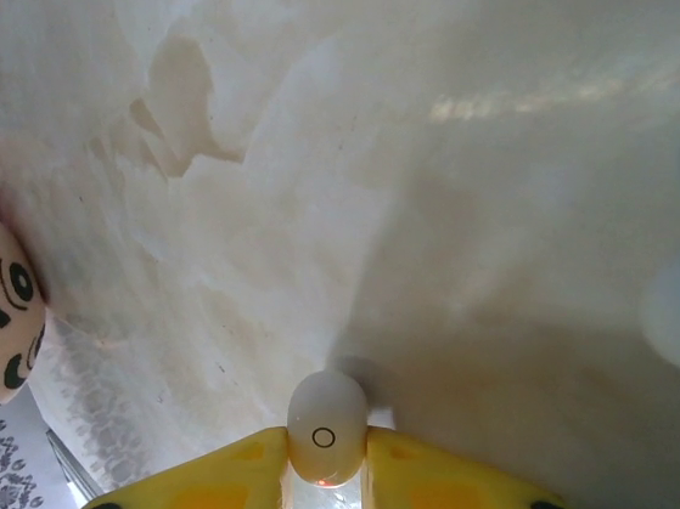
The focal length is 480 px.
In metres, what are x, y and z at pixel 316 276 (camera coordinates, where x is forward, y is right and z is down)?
(0.090, -0.004, 0.004)

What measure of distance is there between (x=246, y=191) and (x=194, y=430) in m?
0.11

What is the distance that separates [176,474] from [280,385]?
0.150ft

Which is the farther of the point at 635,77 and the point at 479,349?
the point at 479,349

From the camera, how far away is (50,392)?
42.3cm

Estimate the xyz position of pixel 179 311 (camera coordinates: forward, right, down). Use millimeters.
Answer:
(143, -49, 17)

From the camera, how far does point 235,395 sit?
13.6 cm

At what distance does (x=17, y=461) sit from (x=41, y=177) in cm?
54.2

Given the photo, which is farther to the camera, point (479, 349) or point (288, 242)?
point (288, 242)

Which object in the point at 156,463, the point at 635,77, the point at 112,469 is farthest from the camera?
the point at 112,469

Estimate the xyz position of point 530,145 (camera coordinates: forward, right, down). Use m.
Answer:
(0.055, 0.022, -0.012)

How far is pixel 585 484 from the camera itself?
6.5 cm

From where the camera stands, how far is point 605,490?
63 millimetres

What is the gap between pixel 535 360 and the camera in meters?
0.06

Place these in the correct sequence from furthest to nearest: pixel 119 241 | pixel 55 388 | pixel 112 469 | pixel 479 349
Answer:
pixel 55 388 → pixel 112 469 → pixel 119 241 → pixel 479 349

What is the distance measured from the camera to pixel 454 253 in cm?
6.7

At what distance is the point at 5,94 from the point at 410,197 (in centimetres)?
20.3

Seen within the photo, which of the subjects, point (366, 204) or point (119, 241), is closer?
point (366, 204)

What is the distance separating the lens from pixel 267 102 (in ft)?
0.28

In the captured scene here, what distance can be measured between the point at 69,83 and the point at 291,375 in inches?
4.37

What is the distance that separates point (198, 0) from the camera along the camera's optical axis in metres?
0.09

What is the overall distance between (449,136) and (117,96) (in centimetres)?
9.8

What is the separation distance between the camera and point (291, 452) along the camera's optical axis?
0.288 ft
